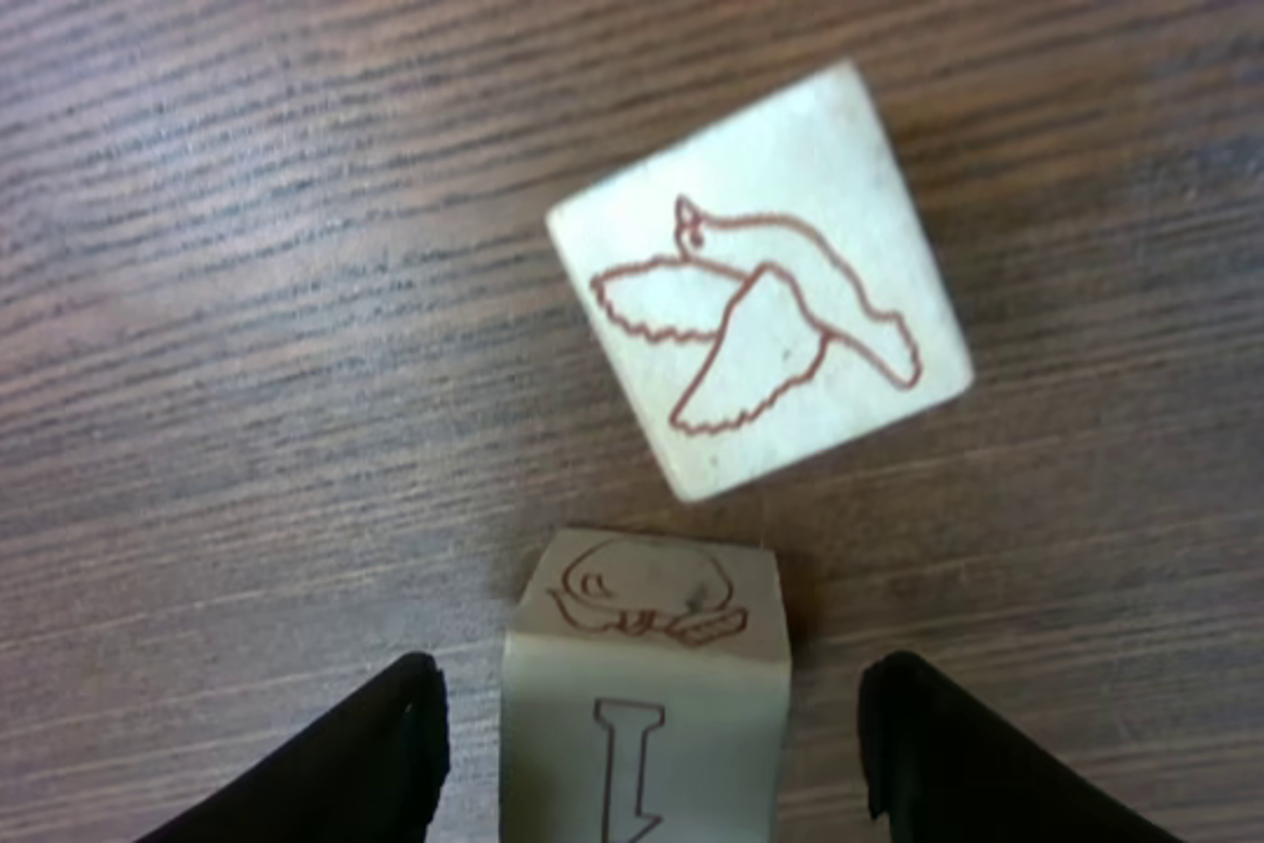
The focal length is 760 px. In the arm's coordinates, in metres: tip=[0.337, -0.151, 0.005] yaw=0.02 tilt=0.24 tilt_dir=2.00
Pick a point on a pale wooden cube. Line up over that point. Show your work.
Pale wooden cube: at (745, 249)
Spot straight below the gripper: (658, 692)
Gap right in the image ≈ 0.009 m
Gap up in the image ≈ 0.054 m
Image right, in the arm's axes = (cos(yaw), sin(yaw)) = (cos(0.02), sin(0.02)) = (1.000, 0.020)
Image up, in the arm's axes = (-sin(yaw), cos(yaw)) = (-0.020, 1.000)
Move = gap right × image right + gap up × image up = 0.009 × (1.000, 0.020) + 0.054 × (-0.020, 1.000) = (0.008, 0.054) m
New position = tip + move = (0.337, -0.151) + (0.008, 0.054) = (0.345, -0.097) m
Length of the move = √(0.008² + 0.054²) = 0.055 m
Already lined up (within 0.02 m)? 0.055 ≥ 0.02, so no
